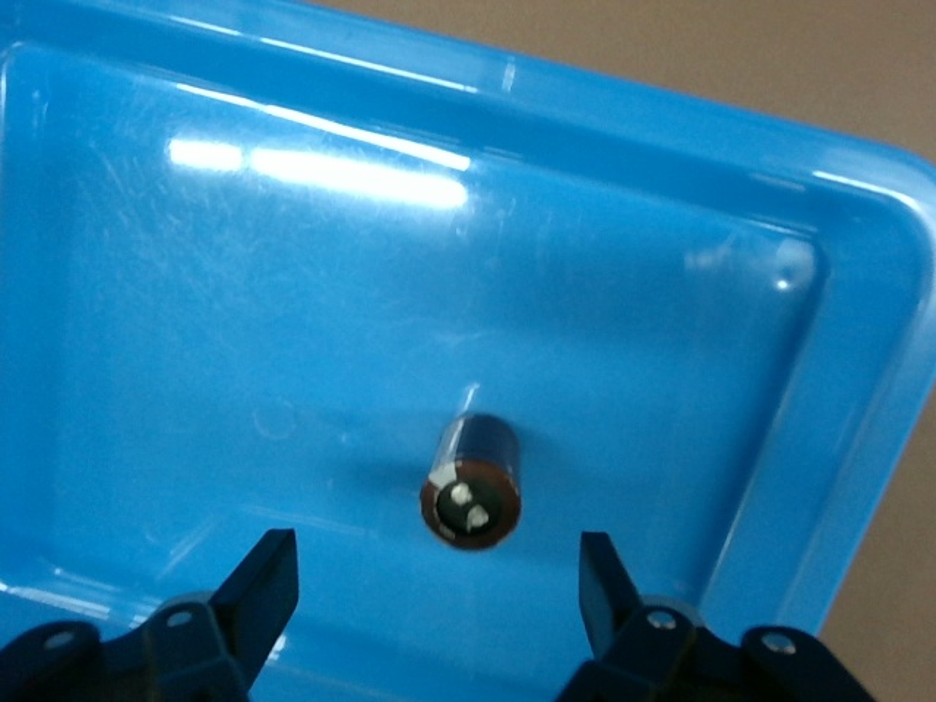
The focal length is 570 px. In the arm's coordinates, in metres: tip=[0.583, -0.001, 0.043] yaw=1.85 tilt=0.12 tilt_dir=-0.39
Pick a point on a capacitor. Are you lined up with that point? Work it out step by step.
Capacitor: pixel (471, 480)
Where the gripper would land: (454, 500)
Error right in the image ≈ 0.011 m
Error up in the image ≈ 0.026 m
Image right, in the arm's axes = (cos(yaw), sin(yaw)) = (cos(1.85), sin(1.85)) = (-0.276, 0.961)
Image up, in the arm's axes = (-sin(yaw), cos(yaw)) = (-0.961, -0.276)
Move = error right × image right + error up × image up = 0.011 × (-0.276, 0.961) + 0.026 × (-0.961, -0.276) = (-0.028, 0.003) m
Goal = tip + move = (0.583, -0.001) + (-0.028, 0.003) = (0.555, 0.002) m
Distance to move = √((-0.028)² + 0.003²) = 0.028 m
Lined up (within 0.02 m)? 0.028 ≥ 0.02, so no
